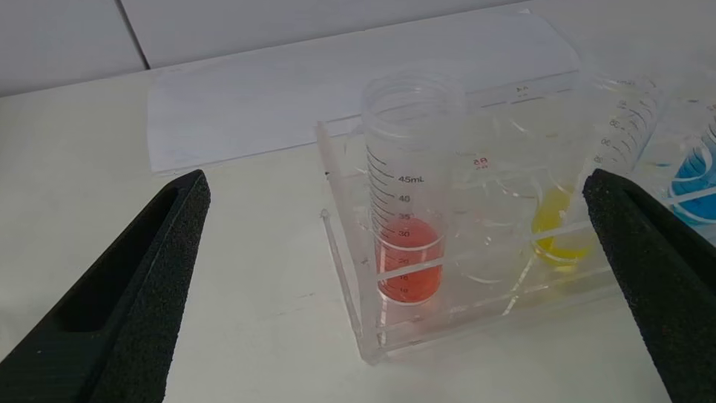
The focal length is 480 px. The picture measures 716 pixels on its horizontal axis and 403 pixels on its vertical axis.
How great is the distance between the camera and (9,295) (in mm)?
246

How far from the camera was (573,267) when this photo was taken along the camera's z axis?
9.30 inches

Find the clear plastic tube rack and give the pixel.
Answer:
(366, 336)

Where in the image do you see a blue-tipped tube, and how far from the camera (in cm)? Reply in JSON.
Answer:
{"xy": [710, 174], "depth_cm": 20.6}

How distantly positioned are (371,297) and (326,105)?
0.146 m

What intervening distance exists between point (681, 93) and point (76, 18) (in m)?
0.416

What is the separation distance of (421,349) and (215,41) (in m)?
0.274

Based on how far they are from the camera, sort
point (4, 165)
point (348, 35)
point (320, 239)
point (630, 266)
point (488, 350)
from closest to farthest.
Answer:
point (630, 266)
point (488, 350)
point (320, 239)
point (4, 165)
point (348, 35)

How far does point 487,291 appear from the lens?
234mm

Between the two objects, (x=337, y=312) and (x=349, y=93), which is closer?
(x=337, y=312)

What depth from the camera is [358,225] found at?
0.262 m

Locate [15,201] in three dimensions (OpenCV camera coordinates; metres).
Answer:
(-0.205, 0.000, 0.284)

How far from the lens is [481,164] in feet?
0.941

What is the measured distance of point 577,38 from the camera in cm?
36.3

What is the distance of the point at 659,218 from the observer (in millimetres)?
98

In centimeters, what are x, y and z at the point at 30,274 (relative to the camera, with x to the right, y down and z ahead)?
(-17.4, 3.9, 25.3)

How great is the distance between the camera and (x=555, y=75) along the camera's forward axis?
1.100ft

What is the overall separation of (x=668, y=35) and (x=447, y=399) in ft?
1.090

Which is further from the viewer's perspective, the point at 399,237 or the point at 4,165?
the point at 4,165
